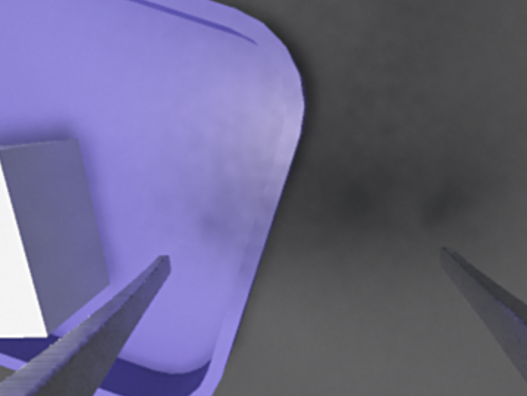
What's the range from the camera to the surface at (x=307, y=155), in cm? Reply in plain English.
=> Relative to the camera, the surface at (x=307, y=155) sits at a depth of 15.3 cm.
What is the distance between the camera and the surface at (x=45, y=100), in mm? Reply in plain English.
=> The surface at (x=45, y=100) sits 165 mm from the camera.
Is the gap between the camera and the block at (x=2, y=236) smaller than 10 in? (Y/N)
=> Y
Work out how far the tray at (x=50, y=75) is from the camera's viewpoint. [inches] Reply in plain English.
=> The distance from the camera to the tray at (x=50, y=75) is 6.3 in.
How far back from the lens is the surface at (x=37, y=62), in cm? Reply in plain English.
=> The surface at (x=37, y=62) has a depth from the camera of 16.1 cm.
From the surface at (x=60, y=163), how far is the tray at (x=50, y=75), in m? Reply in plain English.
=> Measured in 3D, the distance from the surface at (x=60, y=163) to the tray at (x=50, y=75) is 0.040 m.
